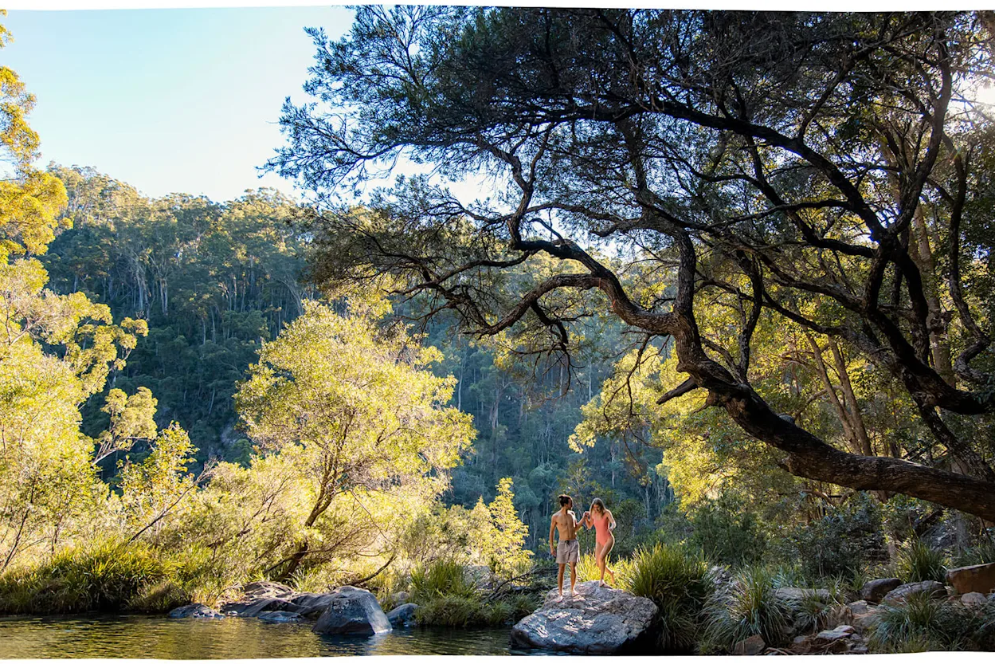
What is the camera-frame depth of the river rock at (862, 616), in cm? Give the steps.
Opposite edges: (862, 600), (862, 632)
True size across the view: about 25.5 cm
Size in pixels = 632 - 600 = 32 px
Focal length: about 700 px
Distance from the camera = focal length * true size / size in pixels = 700 * 25.5 / 32 = 557.8 cm
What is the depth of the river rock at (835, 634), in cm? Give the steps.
Opposite edges: (816, 639), (853, 627)
True size across the view: about 29.3 cm
Size in pixels = sqrt((853 - 816)^2 + (639 - 627)^2) = 39 px
Distance from the camera = focal length * true size / size in pixels = 700 * 29.3 / 39 = 525.9 cm
